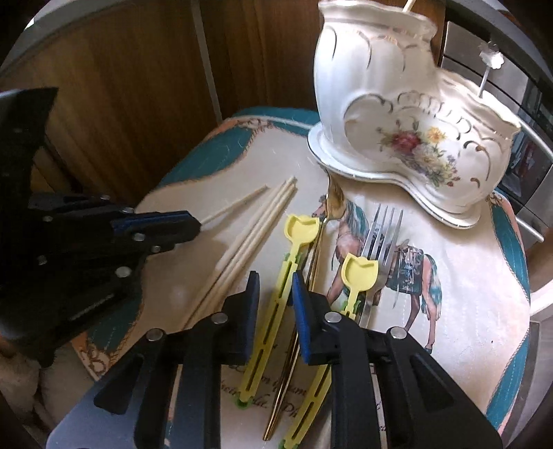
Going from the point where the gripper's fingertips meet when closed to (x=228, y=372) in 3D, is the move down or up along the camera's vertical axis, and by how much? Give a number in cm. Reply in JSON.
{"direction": "down", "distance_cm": 5.2}

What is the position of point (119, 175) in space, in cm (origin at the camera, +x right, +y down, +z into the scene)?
(-27.1, -8.9, 29.3)

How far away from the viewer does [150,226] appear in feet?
0.377

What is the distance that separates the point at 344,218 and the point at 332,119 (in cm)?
7.7

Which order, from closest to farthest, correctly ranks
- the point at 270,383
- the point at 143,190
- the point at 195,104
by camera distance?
the point at 270,383 < the point at 143,190 < the point at 195,104

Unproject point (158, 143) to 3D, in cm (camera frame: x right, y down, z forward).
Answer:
(-22.7, -16.3, 35.2)

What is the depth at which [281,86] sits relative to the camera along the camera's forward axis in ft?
1.214

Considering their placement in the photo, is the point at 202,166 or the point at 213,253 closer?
the point at 213,253

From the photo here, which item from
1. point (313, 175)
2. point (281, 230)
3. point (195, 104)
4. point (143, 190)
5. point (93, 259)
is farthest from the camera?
point (195, 104)

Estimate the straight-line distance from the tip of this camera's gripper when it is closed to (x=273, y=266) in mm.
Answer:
17

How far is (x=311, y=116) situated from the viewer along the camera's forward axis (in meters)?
0.242

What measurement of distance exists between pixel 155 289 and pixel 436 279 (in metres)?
0.213

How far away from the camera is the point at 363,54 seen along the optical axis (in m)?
0.084

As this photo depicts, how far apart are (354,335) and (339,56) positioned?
0.146 meters

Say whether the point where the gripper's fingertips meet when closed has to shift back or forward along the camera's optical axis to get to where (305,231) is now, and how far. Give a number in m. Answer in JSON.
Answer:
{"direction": "forward", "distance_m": 0.020}

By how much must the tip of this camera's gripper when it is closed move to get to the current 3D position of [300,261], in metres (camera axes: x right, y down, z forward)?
(0.017, -0.013, 0.010)

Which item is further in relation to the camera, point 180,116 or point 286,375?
point 180,116

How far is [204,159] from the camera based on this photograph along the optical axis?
21.0 cm

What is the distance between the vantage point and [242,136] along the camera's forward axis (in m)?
0.225

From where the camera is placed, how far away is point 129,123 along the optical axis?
269mm

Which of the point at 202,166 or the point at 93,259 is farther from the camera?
the point at 202,166

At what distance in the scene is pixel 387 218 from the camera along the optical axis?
6.19 inches

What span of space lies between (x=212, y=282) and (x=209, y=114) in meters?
0.466

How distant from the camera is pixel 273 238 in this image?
0.155 meters

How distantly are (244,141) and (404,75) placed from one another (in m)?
0.175

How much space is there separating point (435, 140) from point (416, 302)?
111 mm

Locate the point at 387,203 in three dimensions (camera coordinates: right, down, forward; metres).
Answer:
(0.098, -0.020, 0.164)
